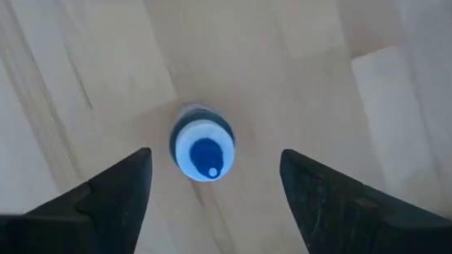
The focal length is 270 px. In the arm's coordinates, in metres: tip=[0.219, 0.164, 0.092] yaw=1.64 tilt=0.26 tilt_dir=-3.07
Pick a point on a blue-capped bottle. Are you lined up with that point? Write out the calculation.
Blue-capped bottle: at (203, 153)
Where the gripper would land: (216, 154)
Gap right in the image ≈ -0.006 m
Gap up in the image ≈ 0.000 m
Image right, in the arm's axes = (cos(yaw), sin(yaw)) = (cos(1.64), sin(1.64)) = (-0.069, 0.998)
Image up, in the arm's axes = (-sin(yaw), cos(yaw)) = (-0.998, -0.069)
Move = gap right × image right + gap up × image up = -0.006 × (-0.069, 0.998) + 0.000 × (-0.998, -0.069) = (0.000, -0.006) m
Target = tip + move = (0.219, 0.164) + (0.000, -0.006) = (0.219, 0.158) m
Length of the move = √(0.000² + (-0.006)²) = 0.006 m
Lined up (within 0.02 m)? 0.006 < 0.02, so yes
